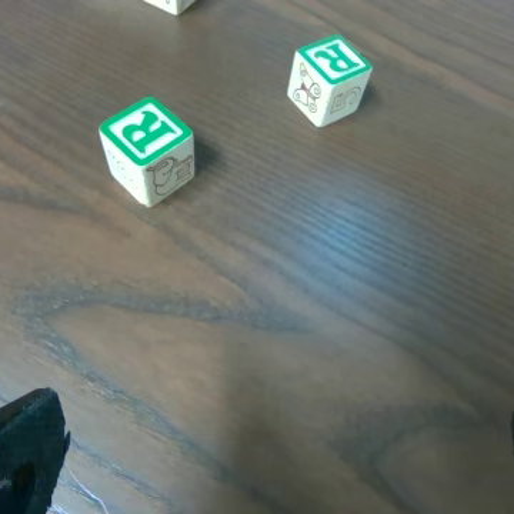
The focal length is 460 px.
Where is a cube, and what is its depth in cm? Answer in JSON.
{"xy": [147, 140], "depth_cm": 19.4}
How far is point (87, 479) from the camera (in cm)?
15.9
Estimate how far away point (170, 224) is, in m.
0.210
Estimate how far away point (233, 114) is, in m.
0.246
